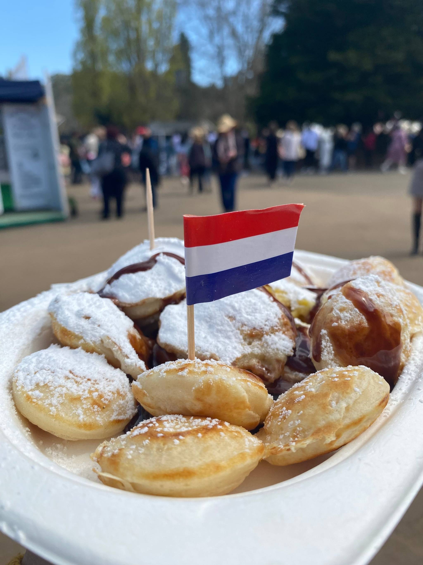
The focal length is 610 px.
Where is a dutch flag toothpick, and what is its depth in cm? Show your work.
Position in the image: (238, 250)
Opposite edges: (186, 274), (298, 224)
Size in pixels = sqrt((298 - 186)^2 + (274 - 224)^2) = 123 px
True size: about 3.4 cm
Depth = focal length * true size / size in pixels = 610 * 3.4 / 123 = 16.9 cm
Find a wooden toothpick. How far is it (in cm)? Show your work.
Position in the image: (149, 208)
Opposite edges: (147, 168), (152, 248)
Size in pixels = sqrt((152 - 147)^2 + (248 - 168)^2) = 80 px
True size: about 2.9 cm
Depth = focal length * true size / size in pixels = 610 * 2.9 / 80 = 22.1 cm
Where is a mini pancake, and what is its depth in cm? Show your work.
Position in the image: (179, 457)
Opposite edges: (95, 461), (262, 452)
Size in pixels = sqrt((262 - 95)^2 + (461 - 452)^2) = 167 px
True size: about 4.0 cm
Depth = focal length * true size / size in pixels = 610 * 4.0 / 167 = 14.6 cm
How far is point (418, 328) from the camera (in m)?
0.202
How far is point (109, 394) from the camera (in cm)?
17.4
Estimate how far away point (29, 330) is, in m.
0.208
